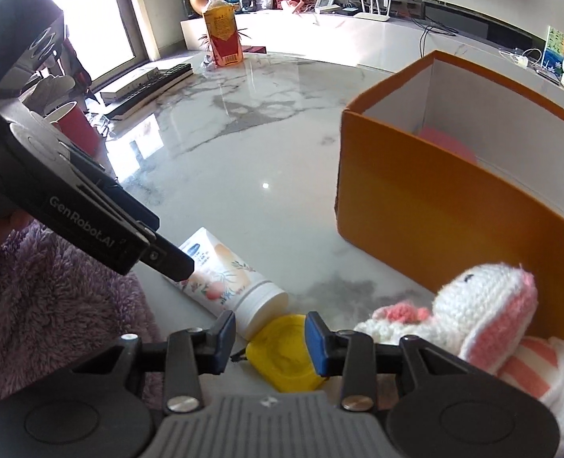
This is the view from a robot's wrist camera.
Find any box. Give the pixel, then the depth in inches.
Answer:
x=434, y=201, 6.1 in
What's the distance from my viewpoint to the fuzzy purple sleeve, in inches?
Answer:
Somewhere near 4.6 in.
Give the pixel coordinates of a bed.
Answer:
I can't see the bed here.
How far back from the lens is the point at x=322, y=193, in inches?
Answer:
The depth is 11.3 in.
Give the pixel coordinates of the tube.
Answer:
x=232, y=281
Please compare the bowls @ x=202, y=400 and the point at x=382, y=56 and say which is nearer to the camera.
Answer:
I can't spot any bowls.
